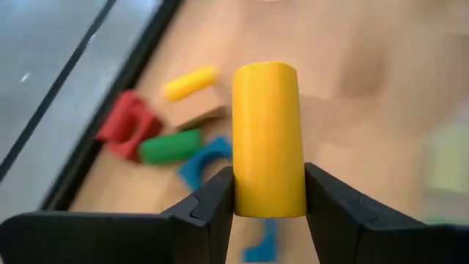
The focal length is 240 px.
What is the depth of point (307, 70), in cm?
28.0
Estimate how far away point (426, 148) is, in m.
0.227
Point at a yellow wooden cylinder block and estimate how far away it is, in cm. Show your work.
Pixel: (267, 139)
Opposite edges: (264, 63), (271, 217)
Apparent size = √((271 - 264)² + (217 - 63)²) = 154 px
True size ≈ 5.9 cm
Depth = focal length × true size / apparent size = 240 × 5.9 / 154 = 9.2 cm
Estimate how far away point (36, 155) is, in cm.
133.7
